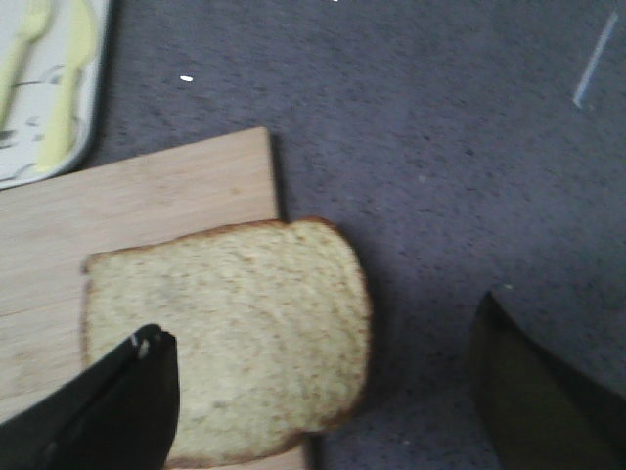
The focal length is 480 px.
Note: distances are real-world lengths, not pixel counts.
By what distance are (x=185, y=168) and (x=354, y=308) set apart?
5.51 inches

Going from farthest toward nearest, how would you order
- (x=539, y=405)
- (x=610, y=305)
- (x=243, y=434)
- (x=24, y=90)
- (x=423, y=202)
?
(x=24, y=90)
(x=423, y=202)
(x=610, y=305)
(x=243, y=434)
(x=539, y=405)

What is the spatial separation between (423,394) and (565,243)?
109mm

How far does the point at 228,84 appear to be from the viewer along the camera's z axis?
341mm

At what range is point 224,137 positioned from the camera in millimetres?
300

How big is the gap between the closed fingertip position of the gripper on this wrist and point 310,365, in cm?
11.0

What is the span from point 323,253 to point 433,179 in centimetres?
8.9

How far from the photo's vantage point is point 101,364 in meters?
0.094

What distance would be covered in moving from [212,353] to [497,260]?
155 mm

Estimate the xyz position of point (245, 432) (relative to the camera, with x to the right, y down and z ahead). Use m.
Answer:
(-0.028, 0.093, 0.217)

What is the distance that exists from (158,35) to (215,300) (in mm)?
236

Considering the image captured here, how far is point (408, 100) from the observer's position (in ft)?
1.018

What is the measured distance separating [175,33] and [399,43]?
17.1cm

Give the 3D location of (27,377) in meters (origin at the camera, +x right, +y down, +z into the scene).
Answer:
(-0.151, 0.082, 0.260)

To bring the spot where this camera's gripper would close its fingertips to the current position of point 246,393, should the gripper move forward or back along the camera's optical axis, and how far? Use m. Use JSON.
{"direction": "forward", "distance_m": 0.107}

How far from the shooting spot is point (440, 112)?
303mm

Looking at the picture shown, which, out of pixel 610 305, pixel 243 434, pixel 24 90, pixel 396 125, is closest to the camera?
pixel 243 434

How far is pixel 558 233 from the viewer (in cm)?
25.9

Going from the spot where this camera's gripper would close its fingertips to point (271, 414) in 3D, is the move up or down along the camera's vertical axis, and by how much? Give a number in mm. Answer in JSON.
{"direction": "down", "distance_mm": 54}

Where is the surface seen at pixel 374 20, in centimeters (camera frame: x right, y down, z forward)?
(4.6, -14.5, 34.5)

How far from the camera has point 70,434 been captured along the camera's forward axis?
0.072 m

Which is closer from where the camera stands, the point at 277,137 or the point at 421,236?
the point at 421,236

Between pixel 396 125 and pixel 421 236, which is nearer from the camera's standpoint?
pixel 421 236

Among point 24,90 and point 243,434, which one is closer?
point 243,434

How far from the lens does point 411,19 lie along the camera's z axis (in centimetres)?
33.9

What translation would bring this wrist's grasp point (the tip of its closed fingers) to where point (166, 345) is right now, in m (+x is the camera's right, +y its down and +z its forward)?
(-0.035, -0.005, -0.007)

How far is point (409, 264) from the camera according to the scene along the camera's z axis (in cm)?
26.6
